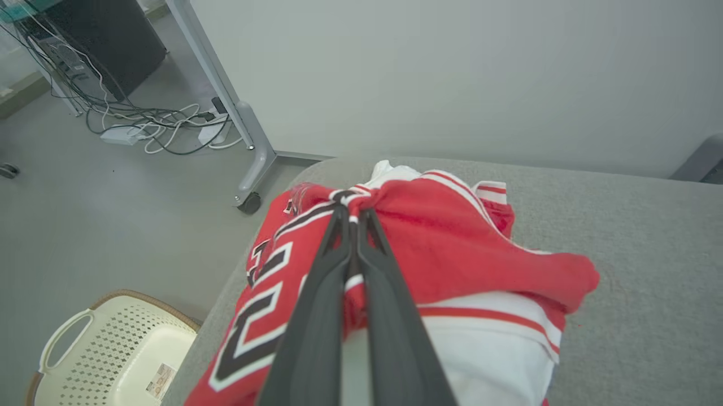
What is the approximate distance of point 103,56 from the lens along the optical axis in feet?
4.003

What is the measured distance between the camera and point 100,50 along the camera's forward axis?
120.6 cm

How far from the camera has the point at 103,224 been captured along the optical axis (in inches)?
34.42

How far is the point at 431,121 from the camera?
57.5 centimetres

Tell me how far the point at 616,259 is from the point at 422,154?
474mm

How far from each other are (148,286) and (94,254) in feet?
0.924

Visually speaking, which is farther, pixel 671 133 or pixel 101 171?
pixel 101 171

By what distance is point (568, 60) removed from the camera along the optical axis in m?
0.412

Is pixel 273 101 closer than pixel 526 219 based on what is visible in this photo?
No

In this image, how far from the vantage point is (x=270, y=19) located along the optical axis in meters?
0.508

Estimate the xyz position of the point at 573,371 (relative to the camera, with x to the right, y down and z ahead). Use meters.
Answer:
(0.131, 0.110, 0.166)

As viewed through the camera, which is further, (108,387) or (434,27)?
(108,387)

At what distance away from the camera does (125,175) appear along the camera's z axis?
1.009m

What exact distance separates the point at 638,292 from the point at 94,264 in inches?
45.72

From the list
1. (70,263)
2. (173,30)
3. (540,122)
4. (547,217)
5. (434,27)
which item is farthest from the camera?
(173,30)

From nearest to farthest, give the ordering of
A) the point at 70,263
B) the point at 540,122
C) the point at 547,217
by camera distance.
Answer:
the point at 547,217, the point at 540,122, the point at 70,263

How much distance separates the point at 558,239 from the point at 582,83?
35.4cm

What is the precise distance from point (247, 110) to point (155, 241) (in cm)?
47.7

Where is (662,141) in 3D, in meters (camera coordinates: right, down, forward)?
(0.519, -0.094, 0.456)

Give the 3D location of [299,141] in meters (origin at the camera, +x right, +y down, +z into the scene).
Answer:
(-0.173, -0.148, 0.757)

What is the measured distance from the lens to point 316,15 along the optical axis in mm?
478

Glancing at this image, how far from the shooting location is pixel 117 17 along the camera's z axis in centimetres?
127.9

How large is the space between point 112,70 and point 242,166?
3.326 ft
